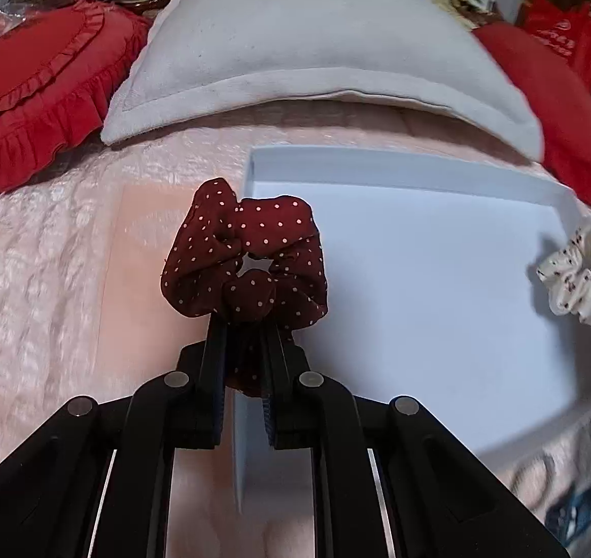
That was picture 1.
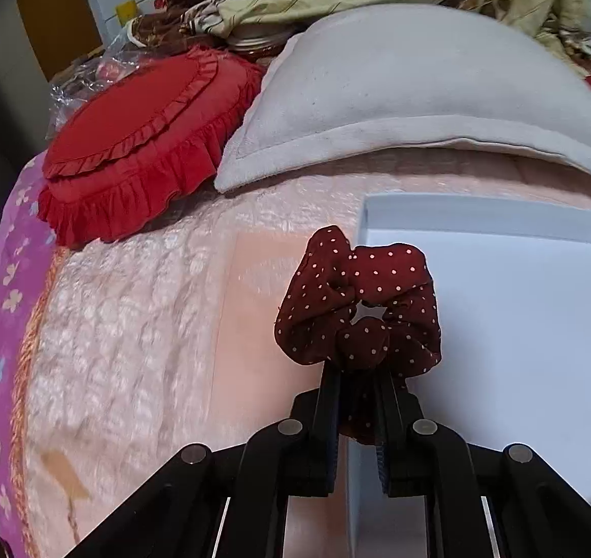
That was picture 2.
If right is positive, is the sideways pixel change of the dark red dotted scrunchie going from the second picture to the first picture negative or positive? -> negative
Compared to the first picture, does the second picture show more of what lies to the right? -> no
